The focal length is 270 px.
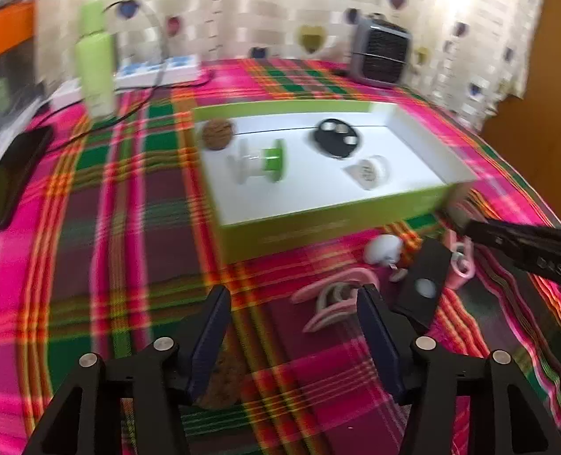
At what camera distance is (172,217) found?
0.596 feet

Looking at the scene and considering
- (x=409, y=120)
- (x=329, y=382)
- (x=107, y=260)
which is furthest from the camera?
(x=409, y=120)

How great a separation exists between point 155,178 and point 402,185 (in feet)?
0.73

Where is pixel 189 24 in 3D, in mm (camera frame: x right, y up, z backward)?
(-183, 392, -398)

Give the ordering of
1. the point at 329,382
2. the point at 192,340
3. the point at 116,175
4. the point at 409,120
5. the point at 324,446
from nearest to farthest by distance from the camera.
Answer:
the point at 192,340 → the point at 324,446 → the point at 329,382 → the point at 116,175 → the point at 409,120

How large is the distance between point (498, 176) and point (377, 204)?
0.28 metres

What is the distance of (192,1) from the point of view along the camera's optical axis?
363 millimetres

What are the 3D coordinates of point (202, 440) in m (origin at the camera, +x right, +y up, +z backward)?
(-0.038, -0.101, -0.096)

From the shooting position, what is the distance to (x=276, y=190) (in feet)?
0.69

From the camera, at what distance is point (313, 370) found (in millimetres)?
127

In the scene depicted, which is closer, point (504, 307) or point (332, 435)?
point (332, 435)

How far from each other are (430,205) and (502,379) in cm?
18.7

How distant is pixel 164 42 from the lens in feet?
1.35

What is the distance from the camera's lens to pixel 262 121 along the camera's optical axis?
0.838 ft

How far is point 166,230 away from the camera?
0.17 m

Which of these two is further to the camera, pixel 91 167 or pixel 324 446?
pixel 91 167

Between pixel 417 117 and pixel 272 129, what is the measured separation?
26.8 cm

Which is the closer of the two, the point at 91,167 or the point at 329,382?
the point at 329,382

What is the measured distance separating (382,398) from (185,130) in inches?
11.16

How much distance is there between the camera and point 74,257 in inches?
5.86

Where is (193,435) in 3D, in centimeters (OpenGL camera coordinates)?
(-4.3, -9.9, -9.7)

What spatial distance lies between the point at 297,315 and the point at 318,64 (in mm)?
528

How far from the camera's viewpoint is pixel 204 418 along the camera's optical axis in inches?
4.10
